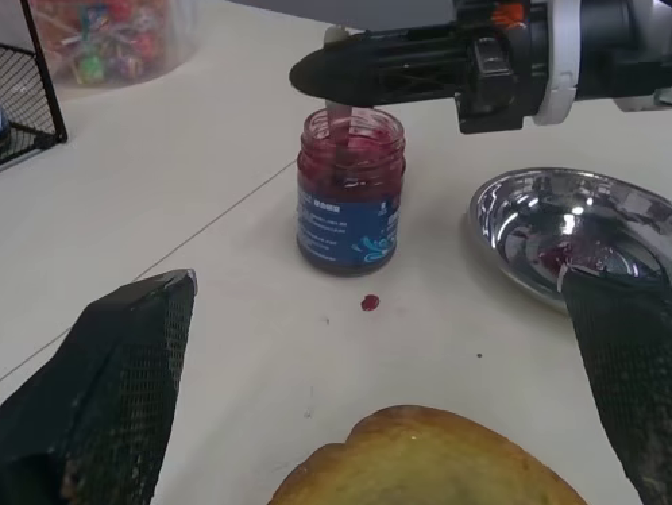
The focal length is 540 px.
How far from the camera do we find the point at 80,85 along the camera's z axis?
506mm

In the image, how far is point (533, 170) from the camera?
1.166 ft

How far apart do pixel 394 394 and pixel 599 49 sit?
16.8 cm

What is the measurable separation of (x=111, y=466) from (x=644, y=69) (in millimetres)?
227

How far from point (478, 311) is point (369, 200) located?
0.084m

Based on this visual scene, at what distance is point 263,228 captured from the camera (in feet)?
1.108

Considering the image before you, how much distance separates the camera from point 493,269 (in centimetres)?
31.5

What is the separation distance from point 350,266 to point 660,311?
0.234m

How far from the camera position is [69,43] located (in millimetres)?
484

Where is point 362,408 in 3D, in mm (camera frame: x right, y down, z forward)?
(12, 69, 237)

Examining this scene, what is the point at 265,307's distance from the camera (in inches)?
11.18

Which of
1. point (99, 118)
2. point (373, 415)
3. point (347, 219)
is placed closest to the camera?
point (373, 415)

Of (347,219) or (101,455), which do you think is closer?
(101,455)

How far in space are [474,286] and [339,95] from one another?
13.4cm

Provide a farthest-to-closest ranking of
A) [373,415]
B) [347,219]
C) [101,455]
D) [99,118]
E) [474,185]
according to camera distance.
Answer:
[99,118] → [474,185] → [347,219] → [373,415] → [101,455]

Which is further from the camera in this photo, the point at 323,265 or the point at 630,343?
the point at 323,265

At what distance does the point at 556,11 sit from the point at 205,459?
0.221 m

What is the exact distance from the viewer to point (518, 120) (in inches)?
9.03

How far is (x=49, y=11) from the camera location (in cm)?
46.6

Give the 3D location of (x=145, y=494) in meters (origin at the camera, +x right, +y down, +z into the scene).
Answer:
(-0.027, 0.034, 0.075)

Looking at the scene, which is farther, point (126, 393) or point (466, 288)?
point (466, 288)

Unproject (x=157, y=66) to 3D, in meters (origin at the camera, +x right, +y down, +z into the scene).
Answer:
(-0.181, -0.188, 0.531)

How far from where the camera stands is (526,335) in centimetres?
27.5
